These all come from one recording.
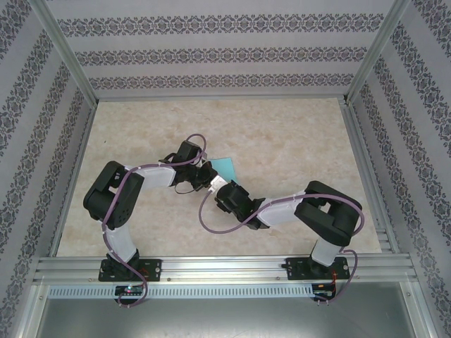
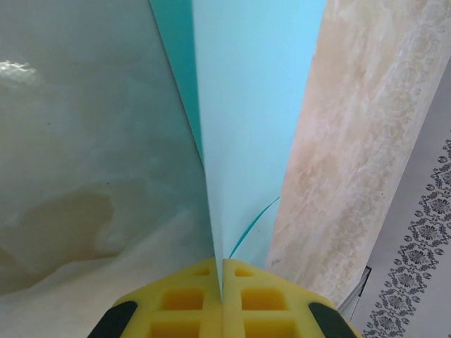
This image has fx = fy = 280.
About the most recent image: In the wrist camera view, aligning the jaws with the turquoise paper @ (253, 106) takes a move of 1.3 centimetres right and 4.4 centimetres up.
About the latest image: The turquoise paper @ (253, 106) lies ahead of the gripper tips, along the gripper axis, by 5.4 centimetres.
